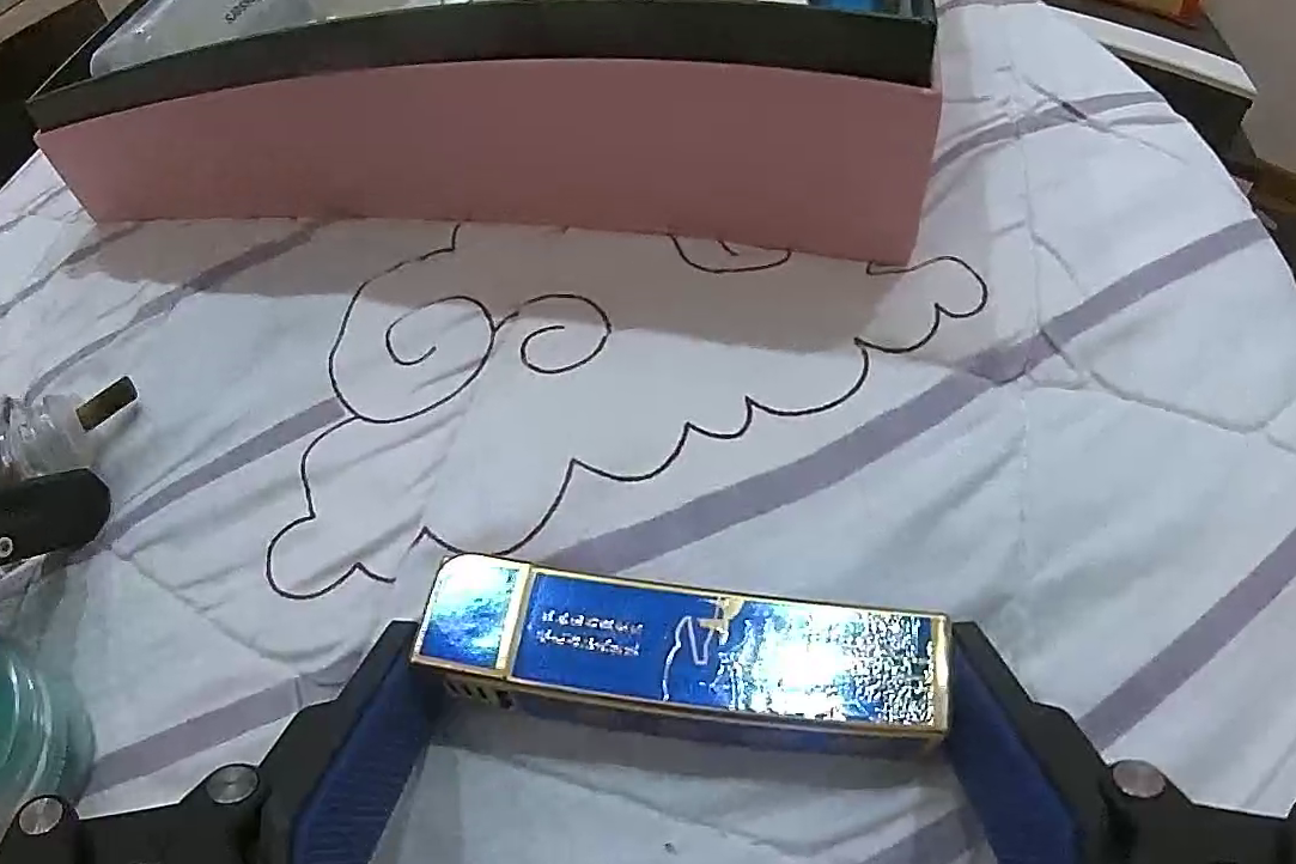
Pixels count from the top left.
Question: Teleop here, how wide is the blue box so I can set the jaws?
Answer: About 22 mm, judging by the image.

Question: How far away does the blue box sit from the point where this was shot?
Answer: Somewhere near 105 mm.

